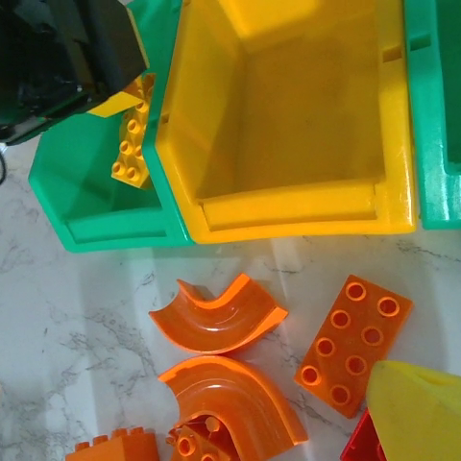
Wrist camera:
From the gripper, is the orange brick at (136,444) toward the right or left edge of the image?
left
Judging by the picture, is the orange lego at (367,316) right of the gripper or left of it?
right
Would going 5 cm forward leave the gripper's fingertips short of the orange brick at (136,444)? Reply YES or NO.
YES
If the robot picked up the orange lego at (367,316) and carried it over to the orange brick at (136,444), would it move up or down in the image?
down
